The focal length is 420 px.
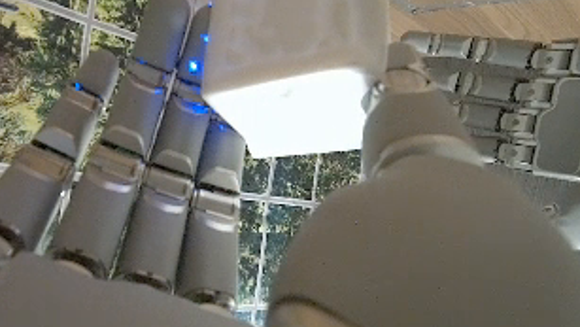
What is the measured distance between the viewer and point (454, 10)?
0.575 meters

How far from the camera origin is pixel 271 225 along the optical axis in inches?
32.80

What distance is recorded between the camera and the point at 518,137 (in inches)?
13.57

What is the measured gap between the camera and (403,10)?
1.965 ft

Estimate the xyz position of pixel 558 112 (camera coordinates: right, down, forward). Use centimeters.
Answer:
(17.3, -3.0, 32.5)

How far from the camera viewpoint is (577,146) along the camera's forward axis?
12.59 inches

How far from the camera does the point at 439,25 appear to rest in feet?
2.091

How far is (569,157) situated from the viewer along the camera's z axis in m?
0.323

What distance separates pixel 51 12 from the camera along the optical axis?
1.633 ft

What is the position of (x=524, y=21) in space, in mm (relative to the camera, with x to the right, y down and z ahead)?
(272, -156, 583)

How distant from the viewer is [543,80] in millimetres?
333

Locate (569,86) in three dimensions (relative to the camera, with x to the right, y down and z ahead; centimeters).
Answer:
(17.7, -4.6, 32.1)

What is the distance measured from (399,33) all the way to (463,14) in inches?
4.79
